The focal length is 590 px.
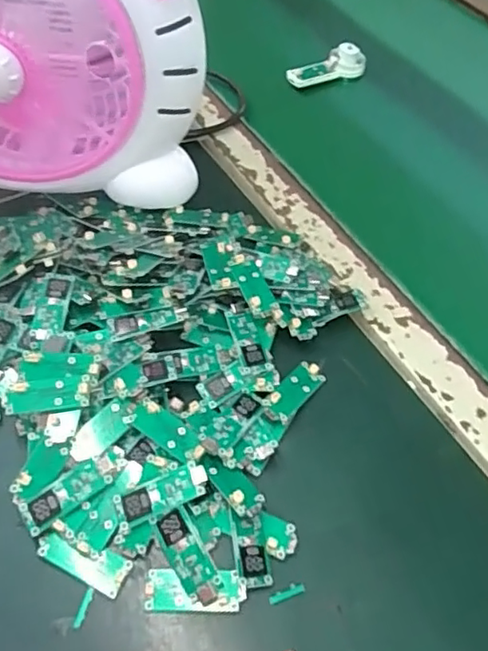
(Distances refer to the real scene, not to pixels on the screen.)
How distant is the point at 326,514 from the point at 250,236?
8.56 inches

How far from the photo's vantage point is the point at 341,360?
41.7cm

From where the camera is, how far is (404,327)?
1.424ft

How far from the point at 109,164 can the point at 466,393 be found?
303 millimetres

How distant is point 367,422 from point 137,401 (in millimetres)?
147

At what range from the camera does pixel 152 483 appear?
351 mm

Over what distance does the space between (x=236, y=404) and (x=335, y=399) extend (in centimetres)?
6.7

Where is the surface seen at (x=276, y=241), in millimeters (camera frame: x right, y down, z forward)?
(26, -66, 459)

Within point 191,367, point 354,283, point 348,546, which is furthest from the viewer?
point 354,283

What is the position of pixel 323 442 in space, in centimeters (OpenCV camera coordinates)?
(5.0, 7.2, 38.5)

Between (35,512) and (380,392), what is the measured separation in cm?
22.1

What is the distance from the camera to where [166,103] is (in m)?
0.399

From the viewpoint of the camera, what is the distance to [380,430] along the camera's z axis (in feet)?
1.290

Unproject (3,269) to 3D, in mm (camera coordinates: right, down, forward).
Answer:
(-168, -41, 422)

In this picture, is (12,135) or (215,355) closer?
(215,355)

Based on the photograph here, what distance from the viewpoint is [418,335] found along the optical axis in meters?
0.431

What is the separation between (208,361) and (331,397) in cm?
8.4

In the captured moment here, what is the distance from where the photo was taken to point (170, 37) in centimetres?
36.8

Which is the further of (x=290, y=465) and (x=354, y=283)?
(x=354, y=283)

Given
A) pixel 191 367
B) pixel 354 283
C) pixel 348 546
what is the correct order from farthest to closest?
pixel 354 283, pixel 191 367, pixel 348 546

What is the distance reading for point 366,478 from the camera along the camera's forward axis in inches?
14.77

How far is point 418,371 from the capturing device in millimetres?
413
